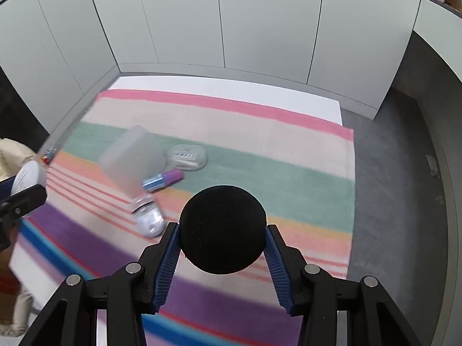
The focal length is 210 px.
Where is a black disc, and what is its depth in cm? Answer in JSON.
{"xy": [221, 222], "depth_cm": 11.4}
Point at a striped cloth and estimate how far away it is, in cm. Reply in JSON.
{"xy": [221, 338], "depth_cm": 18.4}
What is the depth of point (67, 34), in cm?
79.8
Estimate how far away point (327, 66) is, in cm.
82.3
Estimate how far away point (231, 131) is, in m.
0.334
